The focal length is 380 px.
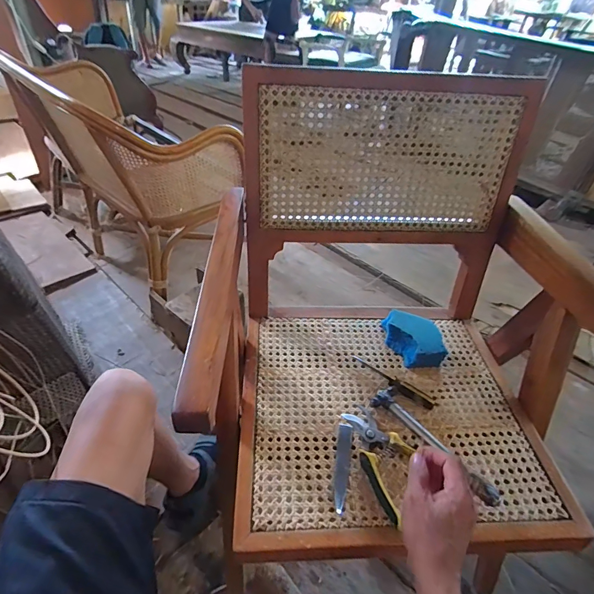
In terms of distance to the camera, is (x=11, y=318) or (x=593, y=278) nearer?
(x=593, y=278)

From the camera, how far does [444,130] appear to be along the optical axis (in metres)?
0.67

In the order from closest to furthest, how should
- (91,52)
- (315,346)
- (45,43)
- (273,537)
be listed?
(273,537) < (315,346) < (45,43) < (91,52)

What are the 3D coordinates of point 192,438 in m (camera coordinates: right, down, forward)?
(-0.297, 0.401, 1.089)

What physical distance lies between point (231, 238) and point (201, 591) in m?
0.79

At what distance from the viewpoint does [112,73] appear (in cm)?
230.7

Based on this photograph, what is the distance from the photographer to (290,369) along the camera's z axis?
0.73 m

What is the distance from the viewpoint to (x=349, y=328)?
0.83 m

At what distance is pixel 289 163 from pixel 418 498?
546mm

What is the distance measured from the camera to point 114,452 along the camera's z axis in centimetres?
53.9

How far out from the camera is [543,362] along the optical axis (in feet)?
2.11

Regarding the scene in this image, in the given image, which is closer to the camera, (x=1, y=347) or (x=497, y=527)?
(x=497, y=527)

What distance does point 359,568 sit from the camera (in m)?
0.88

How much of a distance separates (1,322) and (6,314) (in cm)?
2.0

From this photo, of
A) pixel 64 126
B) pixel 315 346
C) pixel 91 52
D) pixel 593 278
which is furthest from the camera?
pixel 91 52

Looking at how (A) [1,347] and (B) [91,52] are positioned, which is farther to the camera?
(B) [91,52]

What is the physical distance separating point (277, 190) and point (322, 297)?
87.9 cm

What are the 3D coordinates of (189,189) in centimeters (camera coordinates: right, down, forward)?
(-35.8, -35.9, 128.0)

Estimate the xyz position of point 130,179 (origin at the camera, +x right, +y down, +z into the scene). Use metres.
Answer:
(-0.497, -0.350, 1.146)

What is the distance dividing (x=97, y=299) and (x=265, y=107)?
1.21 metres

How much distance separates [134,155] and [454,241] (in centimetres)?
90.4

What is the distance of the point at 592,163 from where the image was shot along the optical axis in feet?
7.28

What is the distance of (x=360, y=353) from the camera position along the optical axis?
77.8 cm
